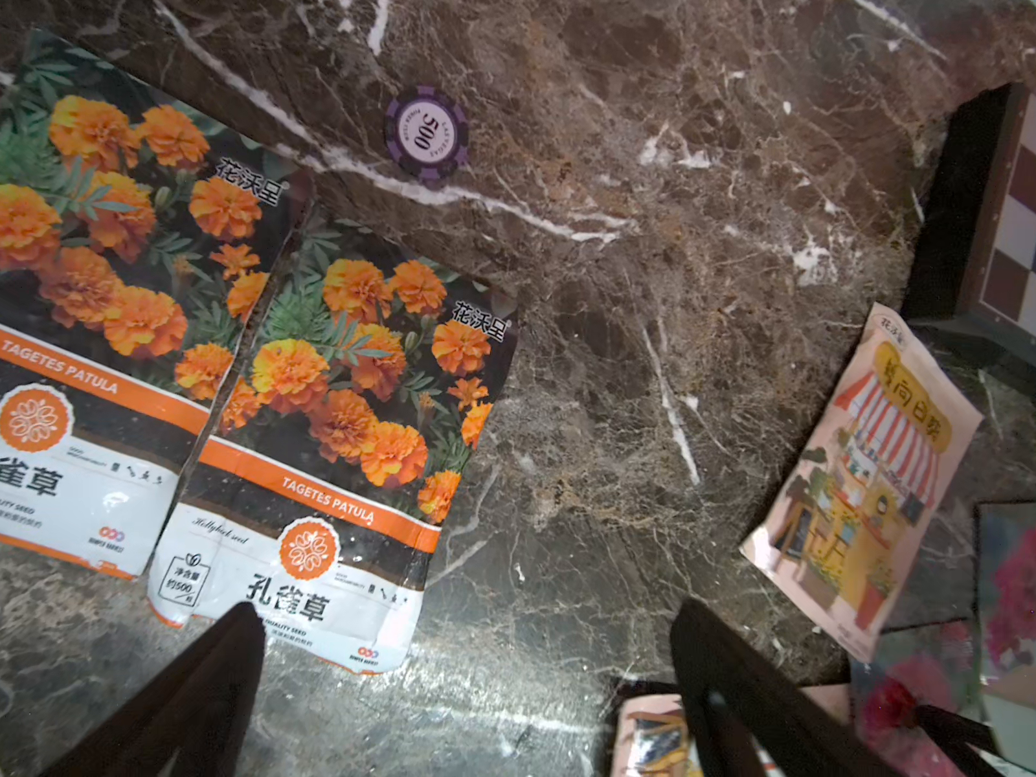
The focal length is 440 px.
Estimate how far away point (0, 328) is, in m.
0.163
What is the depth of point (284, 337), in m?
0.188
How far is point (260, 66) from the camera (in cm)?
19.0
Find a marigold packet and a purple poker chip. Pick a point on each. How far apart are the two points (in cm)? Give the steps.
Marigold packet: pixel (316, 497), depth: about 18.6 cm
Purple poker chip: pixel (425, 120), depth: about 20.5 cm
Offset across the image: about 16.7 cm
Depth offset = 20.5 - 18.6 = 1.9 cm
Total distance = sqrt(offset across the image^2 + depth offset^2) = sqrt(16.7^2 + 1.9^2) = 16.8 cm
